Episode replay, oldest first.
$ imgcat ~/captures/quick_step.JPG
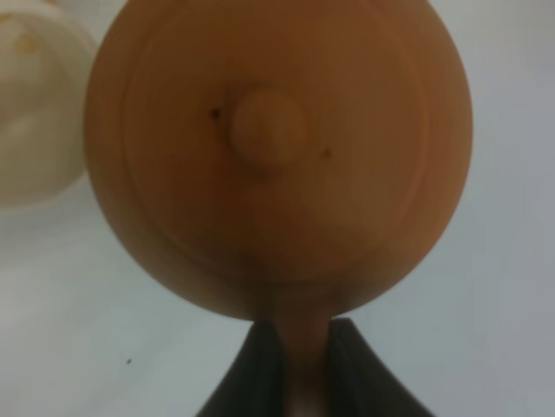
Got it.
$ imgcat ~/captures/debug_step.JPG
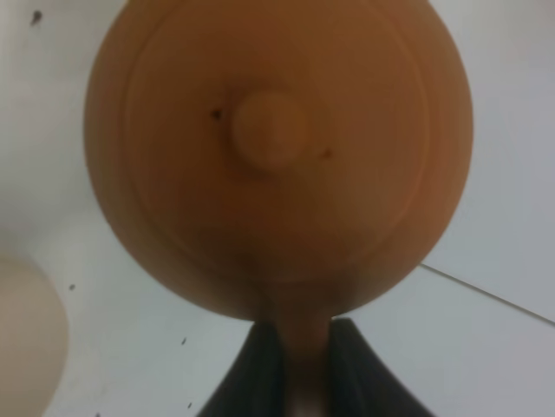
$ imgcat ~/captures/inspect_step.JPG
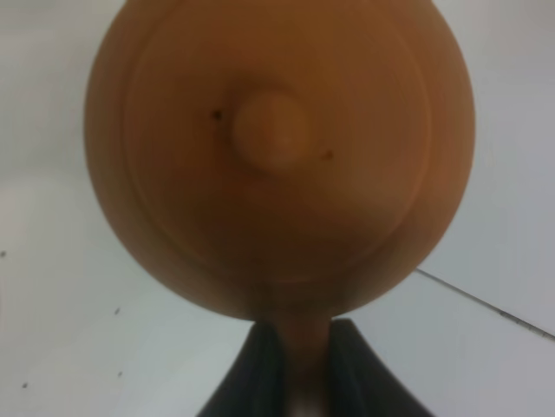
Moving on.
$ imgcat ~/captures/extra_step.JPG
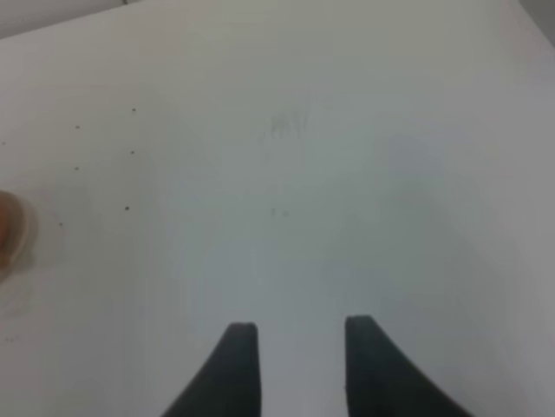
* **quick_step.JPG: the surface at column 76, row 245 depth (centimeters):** 22.9
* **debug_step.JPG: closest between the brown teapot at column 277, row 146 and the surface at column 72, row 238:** brown teapot at column 277, row 146
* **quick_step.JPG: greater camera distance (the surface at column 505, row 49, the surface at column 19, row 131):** surface at column 505, row 49
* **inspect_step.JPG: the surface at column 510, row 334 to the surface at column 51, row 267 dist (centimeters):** 38.5
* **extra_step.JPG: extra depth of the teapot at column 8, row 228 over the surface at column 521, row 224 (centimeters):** 6.5
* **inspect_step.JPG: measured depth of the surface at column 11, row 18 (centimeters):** 16.6
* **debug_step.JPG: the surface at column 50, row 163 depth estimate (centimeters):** 19.1
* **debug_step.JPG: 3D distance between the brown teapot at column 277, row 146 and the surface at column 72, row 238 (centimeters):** 11.3
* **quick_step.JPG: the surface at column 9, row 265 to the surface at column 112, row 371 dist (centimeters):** 9.9
